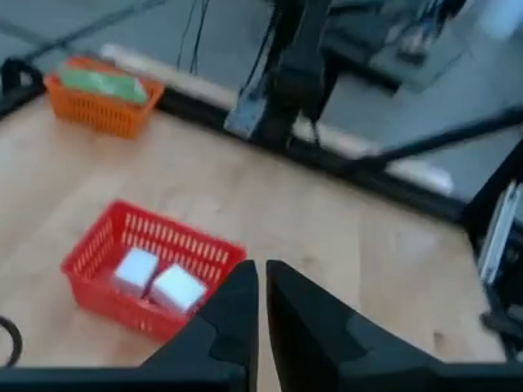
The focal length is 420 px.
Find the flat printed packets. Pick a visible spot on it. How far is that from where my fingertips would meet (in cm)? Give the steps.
Where the fingertips would meet: pixel (258, 273), depth ≈ 11.0 cm
Flat printed packets: pixel (107, 85), depth ≈ 60.8 cm
Forward = object depth - fingertip depth = 60.8 - 11.0 = 49.8 cm
Right of the fingertips ≈ -17.4 cm
Down from the fingertips ≈ -18.6 cm
Total distance = √(forward² + right² + down²) = √(49.8² + (-17.4)² + (-18.6)²) = 55.9 cm
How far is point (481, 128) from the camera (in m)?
0.609
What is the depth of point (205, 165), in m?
0.634
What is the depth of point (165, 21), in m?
3.530
